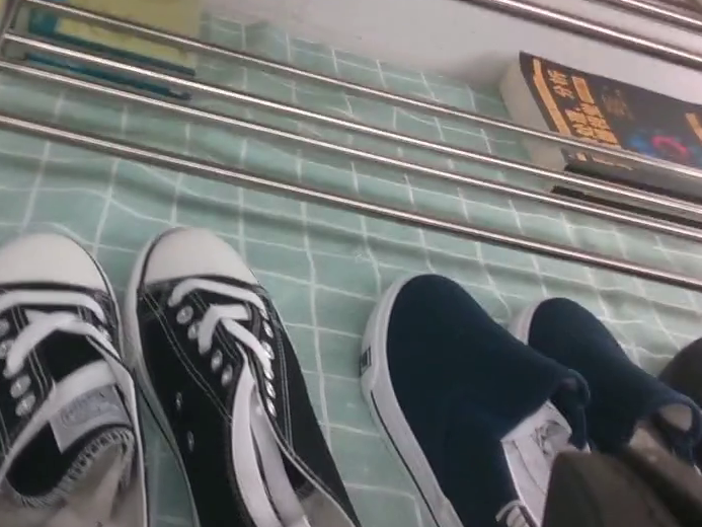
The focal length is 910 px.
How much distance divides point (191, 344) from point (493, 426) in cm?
15.9

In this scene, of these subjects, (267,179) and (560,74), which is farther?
(560,74)

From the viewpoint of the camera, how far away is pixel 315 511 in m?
0.39

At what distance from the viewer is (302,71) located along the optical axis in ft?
2.62

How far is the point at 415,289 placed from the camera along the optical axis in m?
0.57

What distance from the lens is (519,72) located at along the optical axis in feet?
3.10

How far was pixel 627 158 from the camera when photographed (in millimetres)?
867

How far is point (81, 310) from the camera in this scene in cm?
42.0

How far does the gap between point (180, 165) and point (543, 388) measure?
27.8 cm

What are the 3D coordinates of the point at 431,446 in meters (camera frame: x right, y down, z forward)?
(0.042, 0.096, 0.486)

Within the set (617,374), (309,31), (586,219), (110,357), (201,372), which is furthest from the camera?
(309,31)

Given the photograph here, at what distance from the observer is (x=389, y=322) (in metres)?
0.55

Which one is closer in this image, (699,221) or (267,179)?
(267,179)

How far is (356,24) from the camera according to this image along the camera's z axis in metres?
0.93

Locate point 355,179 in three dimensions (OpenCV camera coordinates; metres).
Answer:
(0.003, -0.066, 0.732)

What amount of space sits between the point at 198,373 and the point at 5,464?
0.10 m

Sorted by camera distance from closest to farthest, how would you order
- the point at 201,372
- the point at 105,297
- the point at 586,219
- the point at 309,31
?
the point at 201,372 → the point at 105,297 → the point at 586,219 → the point at 309,31

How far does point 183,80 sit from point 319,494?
394 mm

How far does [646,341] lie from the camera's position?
70.0 centimetres

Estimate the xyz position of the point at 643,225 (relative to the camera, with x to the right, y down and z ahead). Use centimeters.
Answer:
(24.7, -3.2, 81.6)

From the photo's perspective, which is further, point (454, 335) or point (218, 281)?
point (454, 335)

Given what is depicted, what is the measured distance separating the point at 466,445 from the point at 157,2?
54.1cm

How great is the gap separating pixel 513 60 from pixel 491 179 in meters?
0.21
